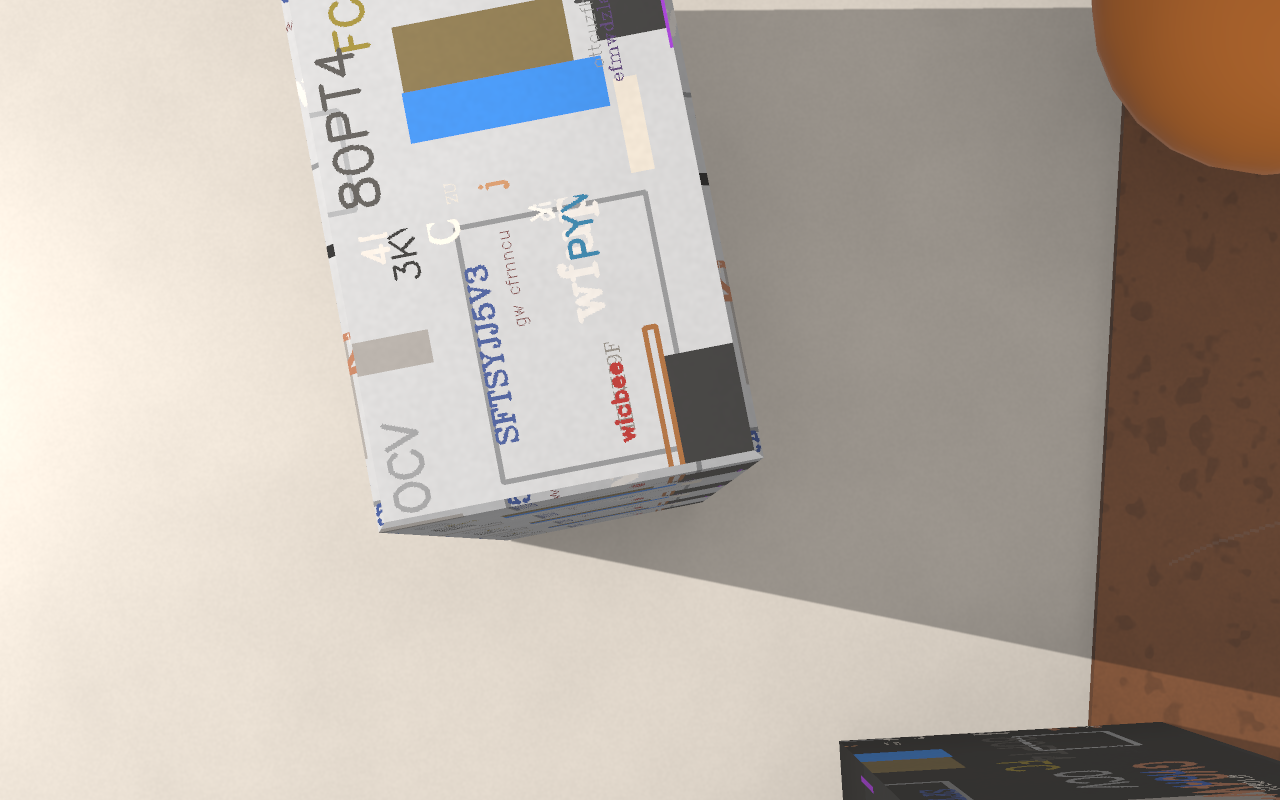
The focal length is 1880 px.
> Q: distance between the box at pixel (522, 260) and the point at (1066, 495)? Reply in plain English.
Straight-line distance, the box at pixel (522, 260) to the point at (1066, 495): 19.6 cm.
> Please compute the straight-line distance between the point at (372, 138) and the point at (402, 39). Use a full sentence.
A string stretched from the point at (372, 138) to the point at (402, 39) would measure 1.0 cm.
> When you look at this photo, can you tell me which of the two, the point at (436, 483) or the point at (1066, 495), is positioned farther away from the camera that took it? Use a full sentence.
In terms of distance to the camera, between the point at (436, 483) and the point at (1066, 495) the larger belongs to the point at (1066, 495).
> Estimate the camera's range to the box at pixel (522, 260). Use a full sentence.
The range from the camera to the box at pixel (522, 260) is 17.6 cm.
